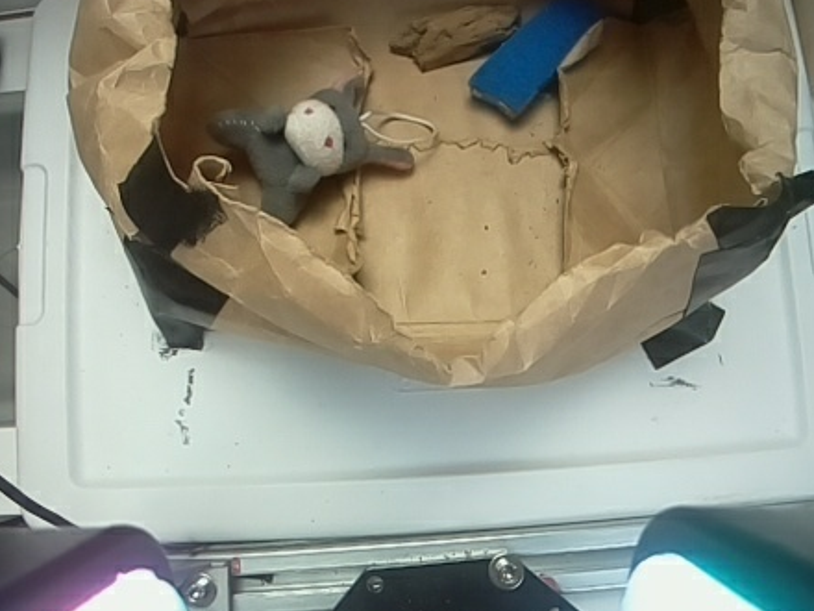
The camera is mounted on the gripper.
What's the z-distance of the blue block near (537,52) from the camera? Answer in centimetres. 28.3 centimetres.
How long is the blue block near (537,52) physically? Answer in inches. 2.8 inches.
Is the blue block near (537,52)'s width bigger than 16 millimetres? Yes.
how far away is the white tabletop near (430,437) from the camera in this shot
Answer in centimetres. 28.8 centimetres.
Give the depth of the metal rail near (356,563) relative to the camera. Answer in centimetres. 28.0 centimetres.
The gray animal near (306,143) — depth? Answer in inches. 10.2 inches.
